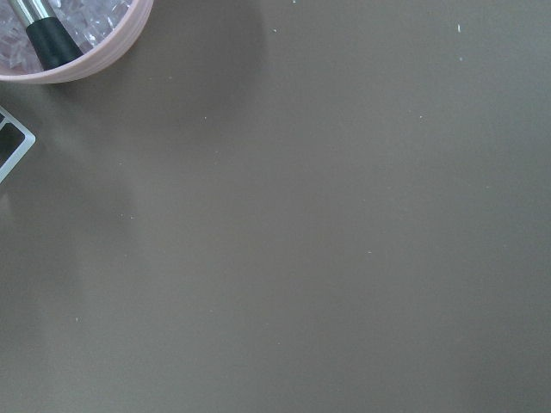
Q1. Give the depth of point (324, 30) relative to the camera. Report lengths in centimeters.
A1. 37.1

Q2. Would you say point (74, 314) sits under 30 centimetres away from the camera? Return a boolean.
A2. false

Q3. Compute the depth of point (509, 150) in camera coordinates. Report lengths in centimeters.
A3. 37.5

